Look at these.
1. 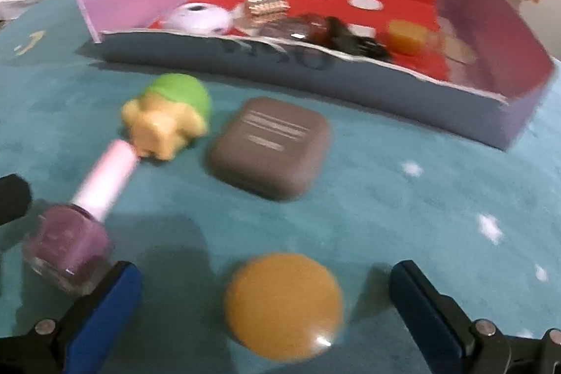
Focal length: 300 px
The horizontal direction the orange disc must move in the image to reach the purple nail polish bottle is left.
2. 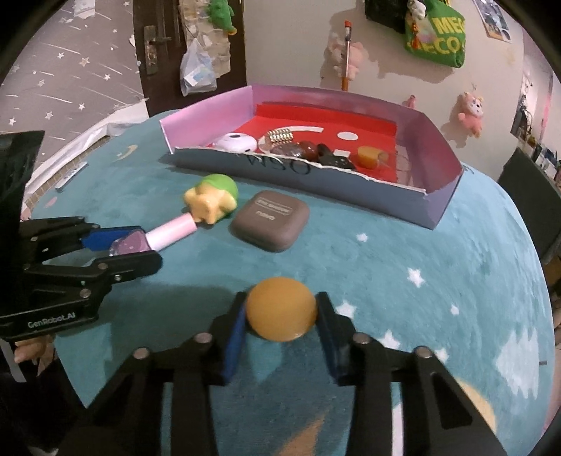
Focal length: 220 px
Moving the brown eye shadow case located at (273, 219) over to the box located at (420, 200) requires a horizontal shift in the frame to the right.
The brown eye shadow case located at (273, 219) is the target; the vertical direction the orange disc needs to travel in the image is up.
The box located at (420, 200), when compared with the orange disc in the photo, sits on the right.
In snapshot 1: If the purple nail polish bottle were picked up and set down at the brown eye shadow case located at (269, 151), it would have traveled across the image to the right.
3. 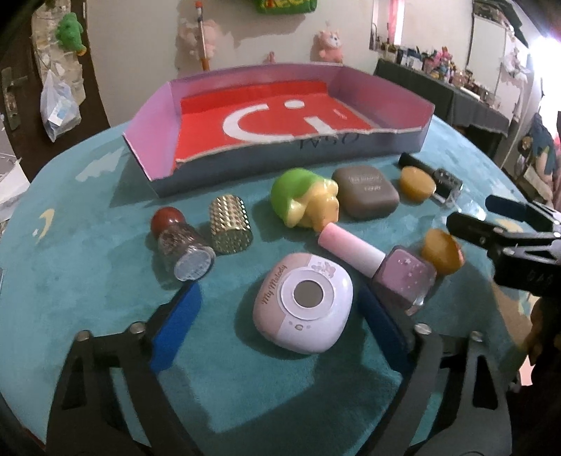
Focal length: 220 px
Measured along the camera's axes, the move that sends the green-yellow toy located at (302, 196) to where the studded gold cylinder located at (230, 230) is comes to 1.7 inches to the left, 0.8 inches down and 0.3 inches back.
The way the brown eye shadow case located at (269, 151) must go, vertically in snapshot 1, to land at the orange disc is down.
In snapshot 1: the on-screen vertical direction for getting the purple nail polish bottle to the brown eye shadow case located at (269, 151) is up
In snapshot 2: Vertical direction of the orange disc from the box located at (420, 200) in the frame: down
